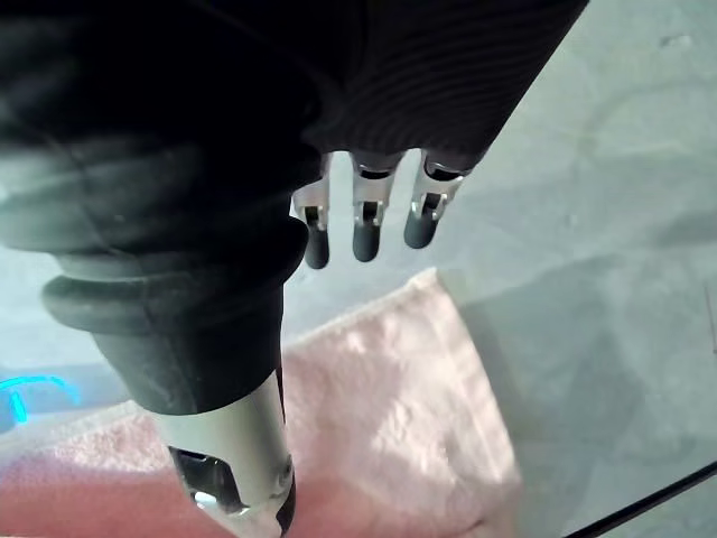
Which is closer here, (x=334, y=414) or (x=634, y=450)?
(x=334, y=414)

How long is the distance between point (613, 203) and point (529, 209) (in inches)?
3.19

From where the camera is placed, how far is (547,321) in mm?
294

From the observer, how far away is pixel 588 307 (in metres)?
0.300

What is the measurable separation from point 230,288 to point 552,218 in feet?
0.996

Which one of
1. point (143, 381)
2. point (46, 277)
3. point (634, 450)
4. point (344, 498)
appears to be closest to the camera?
point (143, 381)

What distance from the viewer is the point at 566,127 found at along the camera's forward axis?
0.937 feet

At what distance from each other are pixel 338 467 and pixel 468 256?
0.201 meters

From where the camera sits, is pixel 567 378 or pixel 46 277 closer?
pixel 46 277

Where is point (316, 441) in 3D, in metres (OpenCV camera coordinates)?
(-0.027, 0.128, 0.268)

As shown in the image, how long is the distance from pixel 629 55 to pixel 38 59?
1.349 ft

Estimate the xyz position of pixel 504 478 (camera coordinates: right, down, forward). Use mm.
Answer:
(134, 174, 295)

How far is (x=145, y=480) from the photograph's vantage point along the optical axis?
0.811 feet

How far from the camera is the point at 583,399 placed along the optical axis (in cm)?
30.5

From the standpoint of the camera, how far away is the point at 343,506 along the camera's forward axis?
10.67 inches

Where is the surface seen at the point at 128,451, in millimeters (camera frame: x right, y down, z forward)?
(-161, 125, 245)

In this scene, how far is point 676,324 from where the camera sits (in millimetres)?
316

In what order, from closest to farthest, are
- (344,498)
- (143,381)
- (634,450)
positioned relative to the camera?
(143,381) → (344,498) → (634,450)

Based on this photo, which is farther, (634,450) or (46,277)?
(634,450)

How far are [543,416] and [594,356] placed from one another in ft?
0.230

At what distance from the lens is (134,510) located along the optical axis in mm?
247

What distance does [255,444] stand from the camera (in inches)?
3.86

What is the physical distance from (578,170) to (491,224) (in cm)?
9.1
